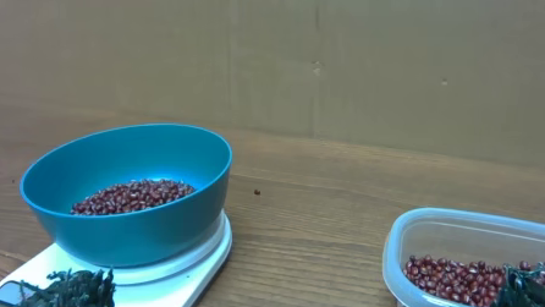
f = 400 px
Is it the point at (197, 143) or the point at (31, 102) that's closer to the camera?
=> The point at (197, 143)
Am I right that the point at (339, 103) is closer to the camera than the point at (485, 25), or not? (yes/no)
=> No
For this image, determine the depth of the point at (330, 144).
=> Roughly 0.623 meters
